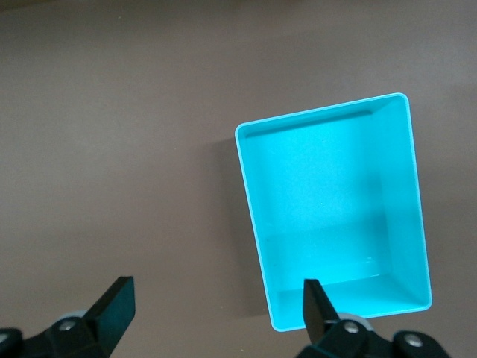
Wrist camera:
how should u move the fingers to reach the turquoise bin located at (330, 171) (side, height, depth) 17.3 cm to the right, 3.4 cm up, 34.8 cm forward
